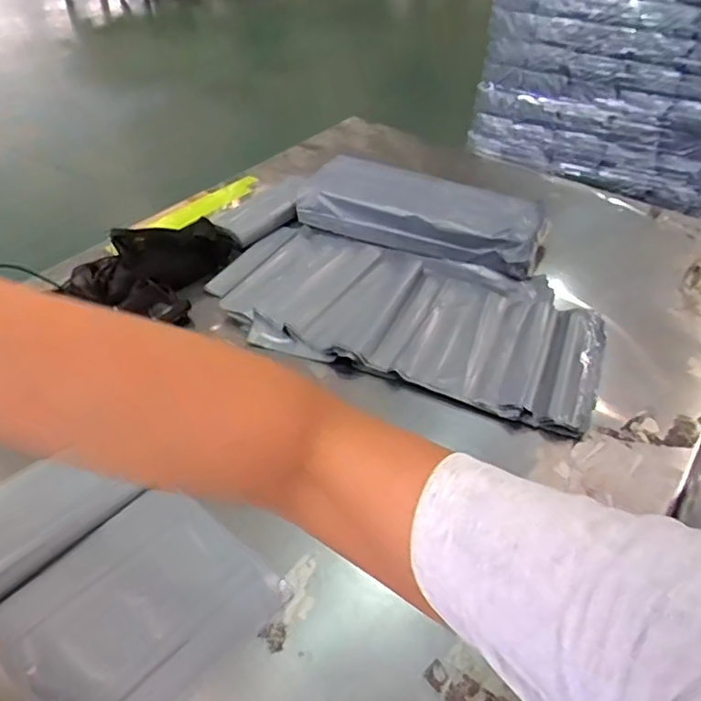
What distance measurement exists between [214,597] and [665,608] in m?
0.77

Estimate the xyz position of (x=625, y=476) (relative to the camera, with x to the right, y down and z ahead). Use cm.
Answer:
(47.6, 21.8, 105.4)

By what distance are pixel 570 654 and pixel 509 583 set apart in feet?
0.11

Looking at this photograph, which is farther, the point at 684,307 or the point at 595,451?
the point at 684,307

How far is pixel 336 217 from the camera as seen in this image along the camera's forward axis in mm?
1622

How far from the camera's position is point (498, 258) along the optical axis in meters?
1.47

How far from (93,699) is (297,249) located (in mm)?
996

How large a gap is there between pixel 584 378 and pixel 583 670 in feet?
3.50

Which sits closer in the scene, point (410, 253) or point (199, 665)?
point (199, 665)

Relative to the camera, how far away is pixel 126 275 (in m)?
1.39

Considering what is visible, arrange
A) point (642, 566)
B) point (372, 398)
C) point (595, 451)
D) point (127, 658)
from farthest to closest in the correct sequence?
point (372, 398)
point (595, 451)
point (127, 658)
point (642, 566)

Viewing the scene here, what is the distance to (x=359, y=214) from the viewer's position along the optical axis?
1.62 m

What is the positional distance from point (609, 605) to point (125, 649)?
79.6 centimetres

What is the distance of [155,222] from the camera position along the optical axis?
1.78 metres

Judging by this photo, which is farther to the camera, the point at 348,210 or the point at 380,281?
the point at 348,210

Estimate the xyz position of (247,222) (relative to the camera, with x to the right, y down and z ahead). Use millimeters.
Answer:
(-270, -335, 1598)

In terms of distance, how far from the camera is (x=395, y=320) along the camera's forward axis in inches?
52.74

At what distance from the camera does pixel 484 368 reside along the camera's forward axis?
1.22 meters

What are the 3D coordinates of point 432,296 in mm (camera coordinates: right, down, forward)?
(181, -120, 1344)

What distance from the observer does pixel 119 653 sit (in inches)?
32.64

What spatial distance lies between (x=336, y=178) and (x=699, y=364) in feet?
3.18

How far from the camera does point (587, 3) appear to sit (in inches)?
92.53

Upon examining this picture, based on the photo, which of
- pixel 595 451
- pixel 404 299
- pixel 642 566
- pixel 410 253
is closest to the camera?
pixel 642 566
